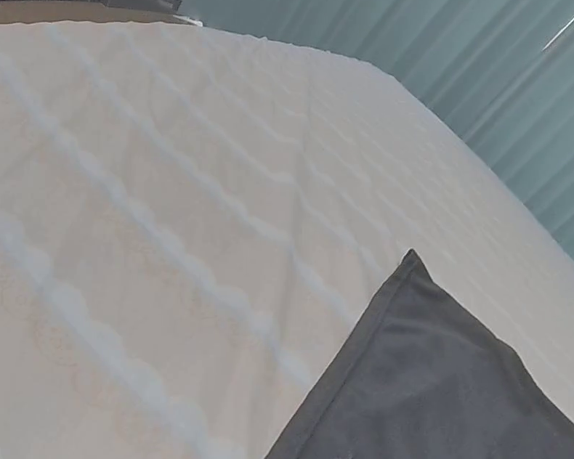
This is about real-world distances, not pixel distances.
direct distance the spot at pixel (141, 248)–the spot at pixel (255, 96) - 0.328m
depth at the spot at pixel (104, 403) - 0.155m
the spot at pixel (19, 362)–the spot at pixel (104, 403) distance - 0.045m
the spot at pixel (255, 96) depth value - 0.500m
